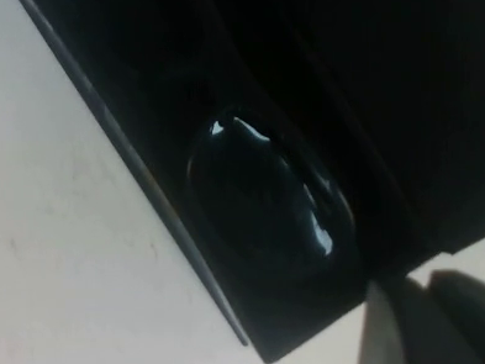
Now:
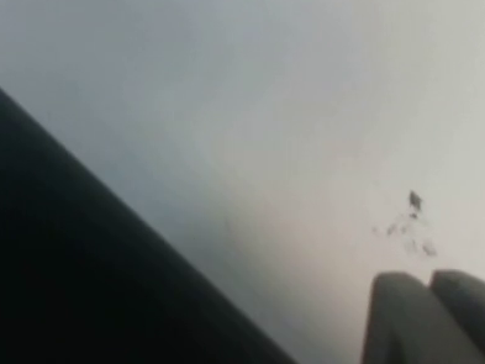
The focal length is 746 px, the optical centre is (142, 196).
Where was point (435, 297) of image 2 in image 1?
on the gripper
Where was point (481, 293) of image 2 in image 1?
on the gripper
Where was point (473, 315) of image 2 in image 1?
on the gripper
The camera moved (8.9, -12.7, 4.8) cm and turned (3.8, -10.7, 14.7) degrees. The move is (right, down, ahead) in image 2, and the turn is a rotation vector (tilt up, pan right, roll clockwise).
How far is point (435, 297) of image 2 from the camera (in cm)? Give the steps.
Match in image 1: it moves with the camera, so can't triangulate
Depth by eye ≈ 10.1 cm
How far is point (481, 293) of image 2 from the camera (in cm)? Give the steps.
Match in image 1: it moves with the camera, so can't triangulate
Depth by eye ≈ 10.6 cm
